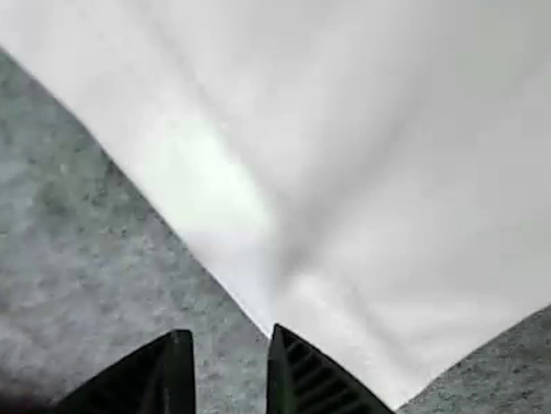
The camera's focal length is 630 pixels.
Calculate the distance from the surface at (169,45) to the surface at (176,11). [cm] Just the number. 0.6
Calculate the distance from the surface at (497,89) to the surface at (490,184). [cm] Just the number. 2.3
Calculate the distance from the surface at (14,371) to the surface at (355,388). [cm] Just the number. 8.7
For the surface at (497,89) and the surface at (169,45), whose distance to the camera is larger? surface at (497,89)
Checking: how far is the surface at (355,388) from my camera right now? [cm] Just the number. 10.8
Is the camera more than 19 cm away from the surface at (176,11)? (yes/no) no
